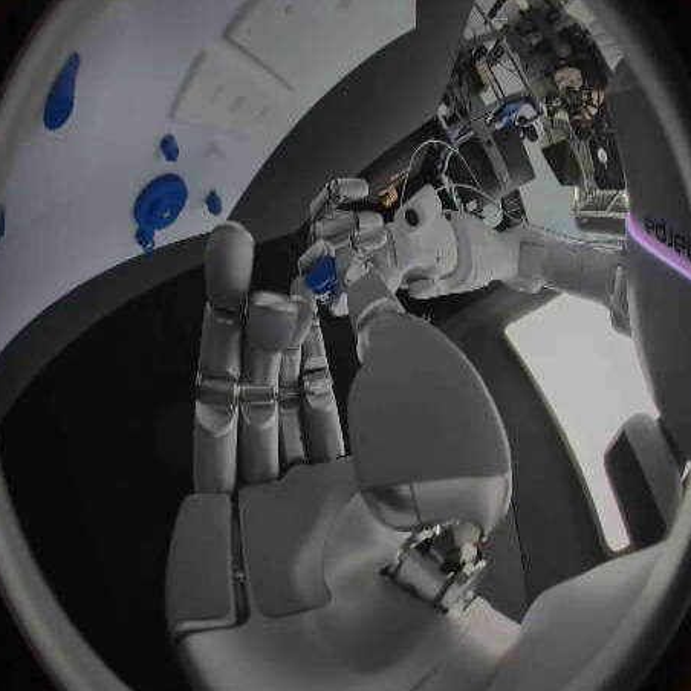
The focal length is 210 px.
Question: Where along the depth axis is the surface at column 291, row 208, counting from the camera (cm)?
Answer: 49.4 cm

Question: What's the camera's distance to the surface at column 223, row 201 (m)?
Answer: 0.243 m

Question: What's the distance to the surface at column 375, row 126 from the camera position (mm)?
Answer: 343 mm

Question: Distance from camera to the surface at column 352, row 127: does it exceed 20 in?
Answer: no

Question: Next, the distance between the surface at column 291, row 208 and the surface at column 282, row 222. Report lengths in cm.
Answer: 5.7 cm

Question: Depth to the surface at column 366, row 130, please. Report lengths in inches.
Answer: 13.5 in

